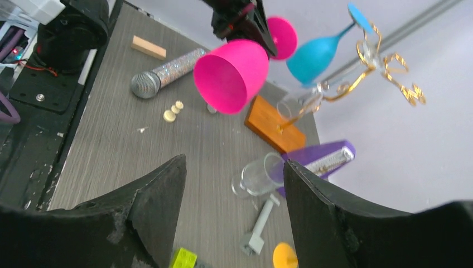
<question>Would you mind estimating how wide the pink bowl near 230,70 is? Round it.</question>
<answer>~0.10 m</answer>
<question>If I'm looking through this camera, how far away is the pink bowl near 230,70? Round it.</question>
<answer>~0.28 m</answer>
